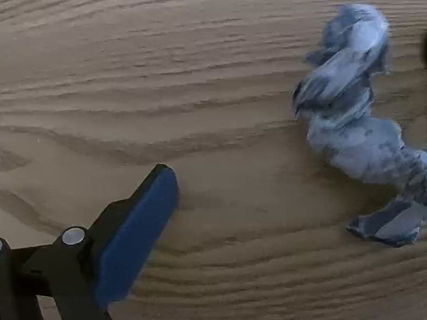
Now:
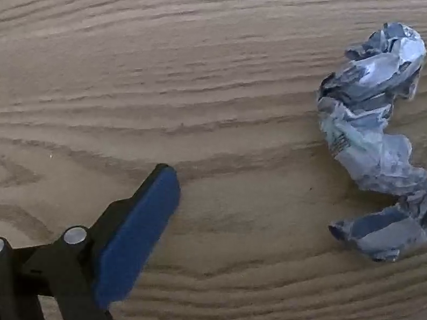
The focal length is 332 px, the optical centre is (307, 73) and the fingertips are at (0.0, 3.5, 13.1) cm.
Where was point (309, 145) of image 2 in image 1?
[282, 124]
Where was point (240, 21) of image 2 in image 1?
[218, 5]
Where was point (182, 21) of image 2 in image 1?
[163, 7]
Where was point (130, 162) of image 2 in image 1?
[113, 143]
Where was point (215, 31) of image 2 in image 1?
[193, 16]
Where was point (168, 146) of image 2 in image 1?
[147, 126]
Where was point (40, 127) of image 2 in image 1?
[28, 114]
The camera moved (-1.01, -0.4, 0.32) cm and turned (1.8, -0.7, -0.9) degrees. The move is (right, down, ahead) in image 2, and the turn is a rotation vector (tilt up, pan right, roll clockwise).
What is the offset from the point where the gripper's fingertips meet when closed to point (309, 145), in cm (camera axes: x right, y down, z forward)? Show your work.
In image 1: (282, 124)
Lens distortion: small
With the camera's turn undone = (282, 124) rotated by (-1.8, 0.7, 0.9) degrees = (285, 134)
Parallax in x = 285 − 309 = -24 px
Pixels from centre = 285 − 307 = -22 px
Depth = (focal length × move right − pixels from centre × move ahead) ÷ parallax = (332 × (-1.01) − (-22) × 0.32) ÷ (-24) = (-335.32 − (-7.04)) ÷ (-24) = -328.28 ÷ (-24) = 13.7 cm
Right of the camera = (x − centre x) × depth ÷ focal length = (309 − 307) × 13.7 ÷ 332 = 0.1 cm
Down from the camera = (y − centre y) × depth ÷ focal length = (145 − 73) × 13.7 ÷ 332 = 3.0 cm
From the fingertips = (right, down, depth) − fingertips = (0.1, 3.0, 13.7) − (0.0, 3.5, 13.1) = (0.1, -0.5, 0.6) cm
Would the fingertips close on that exact spot? maybe
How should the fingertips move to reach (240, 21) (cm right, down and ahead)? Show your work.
In image 1: (218, 5)
Lens distortion: too large to triangulate
Depth ≈ 16.0 cm
Right of the camera = (x − centre x) × depth ÷ focal length = (240 − 307) × 16.0 ÷ 332 = -3.2 cm
Down from the camera = (y − centre y) × depth ÷ focal length = (21 − 73) × 16.0 ÷ 332 = -2.5 cm
From the fingertips = (right, down, depth) − fingertips = (-3.2, -2.5, 16.0) − (0.0, 3.5, 13.1) = (-3.2, -6.0, 2.9) cm
Would the fingertips close on that exact spot? no
